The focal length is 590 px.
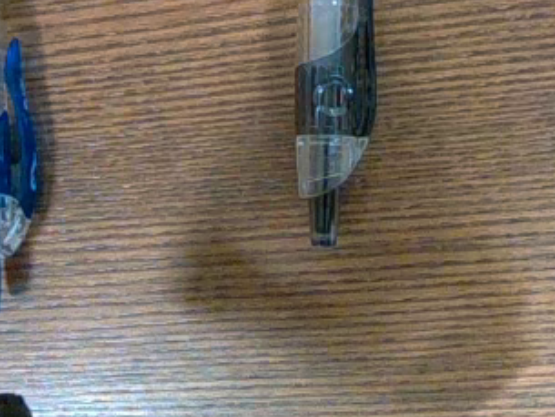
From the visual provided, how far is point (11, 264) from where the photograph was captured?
13.1 centimetres

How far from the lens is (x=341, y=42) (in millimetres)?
105

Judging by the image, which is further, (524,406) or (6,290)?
(6,290)

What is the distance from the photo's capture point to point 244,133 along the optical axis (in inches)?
4.66

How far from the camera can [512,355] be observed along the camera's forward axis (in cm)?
11.0

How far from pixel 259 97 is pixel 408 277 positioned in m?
0.046

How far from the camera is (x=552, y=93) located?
106 millimetres

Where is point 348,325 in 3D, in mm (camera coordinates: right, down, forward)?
(14, 23, 116)

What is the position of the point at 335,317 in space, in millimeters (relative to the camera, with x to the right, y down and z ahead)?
(12, 22, 116)

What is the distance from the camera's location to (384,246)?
114 mm

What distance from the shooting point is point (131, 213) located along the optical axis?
0.124 meters

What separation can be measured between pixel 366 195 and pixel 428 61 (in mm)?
28

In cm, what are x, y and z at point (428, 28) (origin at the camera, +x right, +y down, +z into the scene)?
(2.9, -3.4, 11.0)

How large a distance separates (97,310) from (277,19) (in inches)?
2.76

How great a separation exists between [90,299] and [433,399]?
0.241ft

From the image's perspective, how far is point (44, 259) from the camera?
0.129 meters

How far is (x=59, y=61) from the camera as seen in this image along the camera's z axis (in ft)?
0.413

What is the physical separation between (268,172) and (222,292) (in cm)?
2.6

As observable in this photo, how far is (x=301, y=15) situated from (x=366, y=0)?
1.3 centimetres
